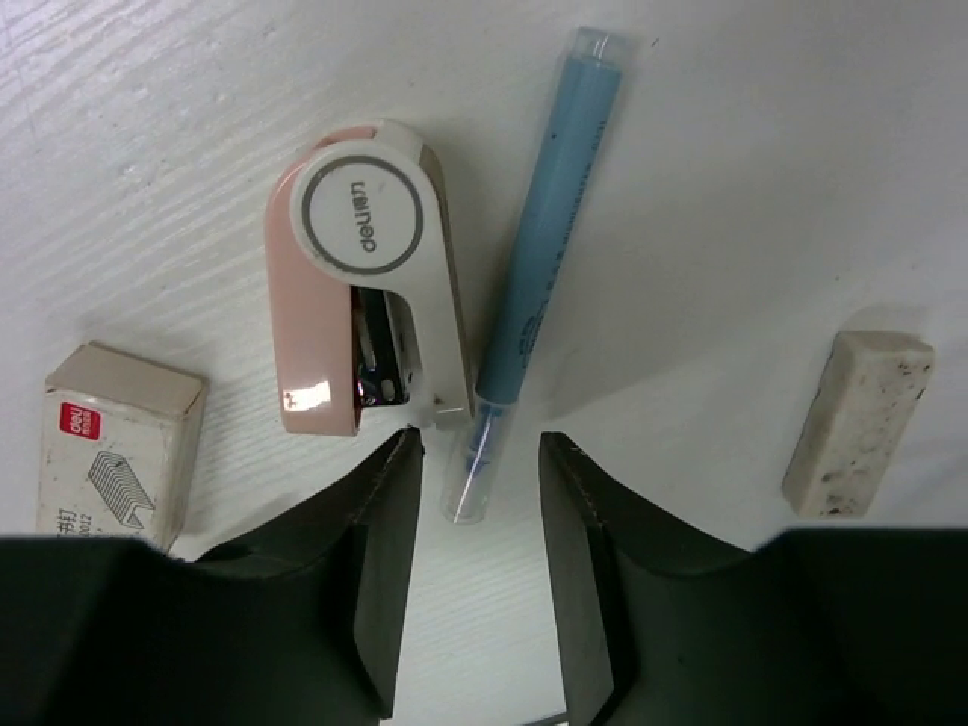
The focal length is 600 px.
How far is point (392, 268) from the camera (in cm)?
10.6
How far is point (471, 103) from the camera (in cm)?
11.8
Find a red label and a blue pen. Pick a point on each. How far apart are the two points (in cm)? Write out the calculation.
Red label: pixel (82, 422), depth ≈ 13.0 cm
Blue pen: pixel (593, 64), depth ≈ 11.2 cm
Offset across the image ≈ 13.0 cm
Depth offset = 13.0 - 11.2 = 1.8 cm
Straight-line distance = sqrt(offset across the image^2 + depth offset^2) = sqrt(13.0^2 + 1.8^2) = 13.1 cm
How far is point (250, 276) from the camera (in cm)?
13.2
